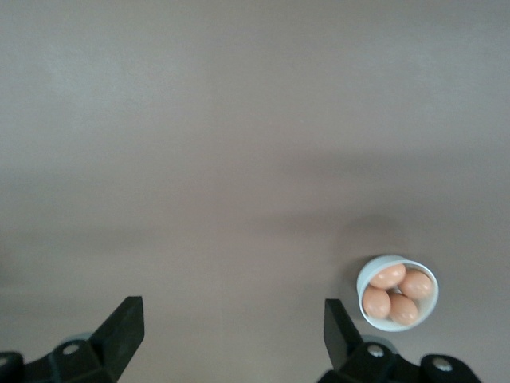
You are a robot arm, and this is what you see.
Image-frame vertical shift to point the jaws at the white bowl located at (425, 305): down
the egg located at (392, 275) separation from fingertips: 0.364 m
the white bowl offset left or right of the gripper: 0.275 m to the right
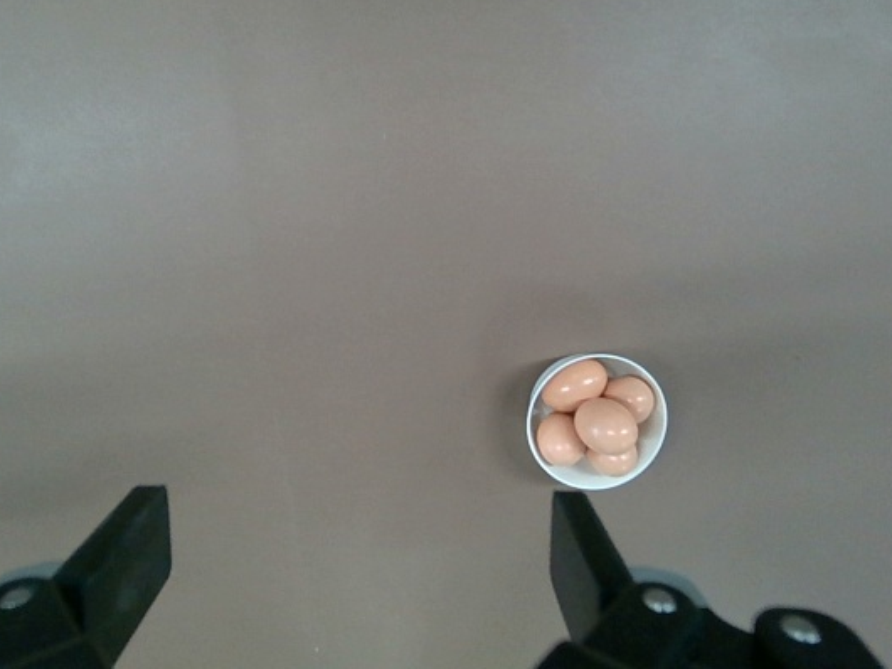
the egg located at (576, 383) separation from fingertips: 0.413 m
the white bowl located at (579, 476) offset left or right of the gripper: 0.159 m to the right
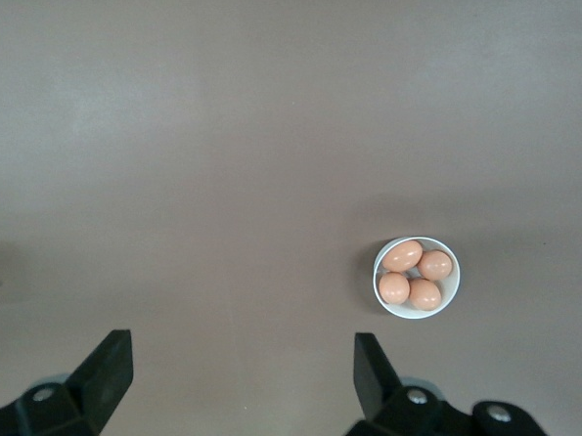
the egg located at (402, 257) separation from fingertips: 0.405 m
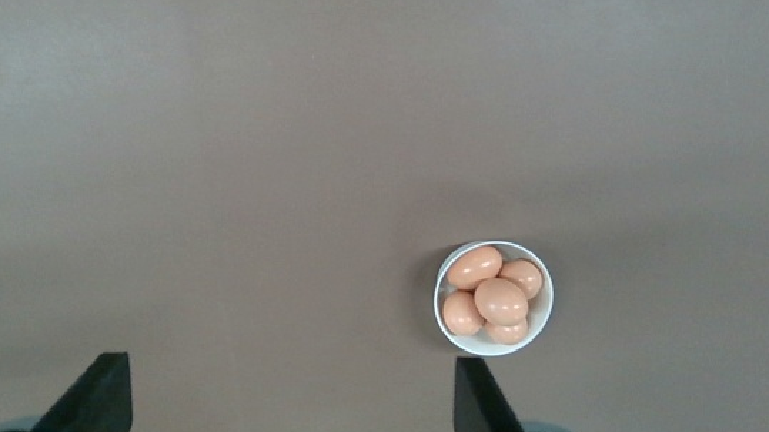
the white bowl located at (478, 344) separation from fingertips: 0.435 m
